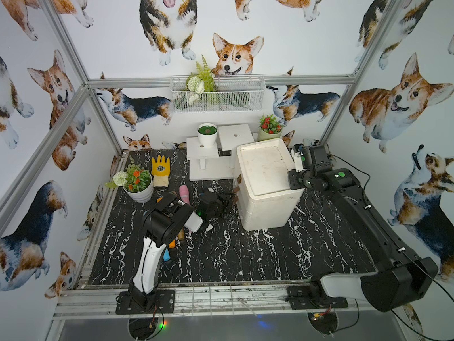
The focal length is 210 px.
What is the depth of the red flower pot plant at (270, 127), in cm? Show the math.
Real size ≈ 10.7 cm
Edge pixels: (258, 127), (282, 127)
Size in the image = 282 - 258 = 24 px
Depth = focal length * real size / size in the image = 210 * 10.7 / 24 = 93.6 cm
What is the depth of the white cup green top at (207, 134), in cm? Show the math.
Real size ≈ 11.6 cm
Edge pixels: (207, 122), (207, 146)
Size in the image = 146 - 122 = 24 px
Depth = focal length * real size / size in the image = 210 * 11.6 / 24 = 101.5 cm
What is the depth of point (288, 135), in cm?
122.1
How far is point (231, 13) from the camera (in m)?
0.773
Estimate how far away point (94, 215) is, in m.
1.006
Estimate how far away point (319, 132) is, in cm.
119.5
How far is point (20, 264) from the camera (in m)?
0.605
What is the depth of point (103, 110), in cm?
104.5
